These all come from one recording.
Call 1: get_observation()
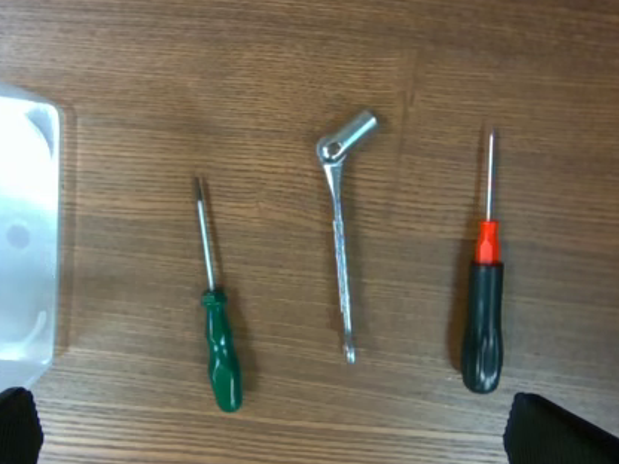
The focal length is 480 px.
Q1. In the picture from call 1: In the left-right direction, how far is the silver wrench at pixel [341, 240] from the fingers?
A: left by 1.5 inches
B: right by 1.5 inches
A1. B

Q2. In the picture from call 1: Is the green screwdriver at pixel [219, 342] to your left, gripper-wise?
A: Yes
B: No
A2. A

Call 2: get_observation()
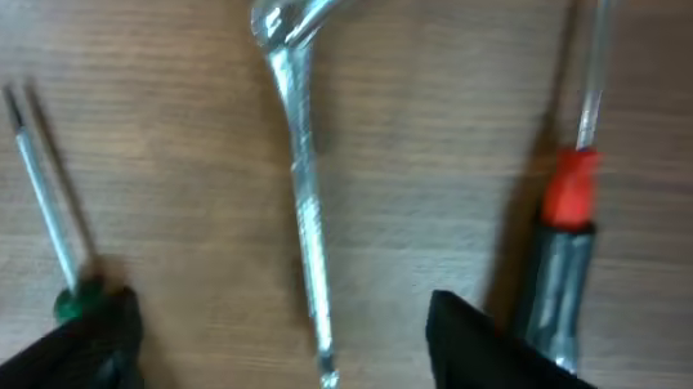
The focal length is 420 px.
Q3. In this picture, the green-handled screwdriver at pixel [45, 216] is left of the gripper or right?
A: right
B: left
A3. B

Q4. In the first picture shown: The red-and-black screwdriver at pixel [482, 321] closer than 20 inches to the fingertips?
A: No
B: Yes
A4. B

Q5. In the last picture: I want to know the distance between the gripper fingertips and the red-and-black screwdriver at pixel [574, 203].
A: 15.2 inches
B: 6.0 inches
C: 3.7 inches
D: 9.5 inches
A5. C

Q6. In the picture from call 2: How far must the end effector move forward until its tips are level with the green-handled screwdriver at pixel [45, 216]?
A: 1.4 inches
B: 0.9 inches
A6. A

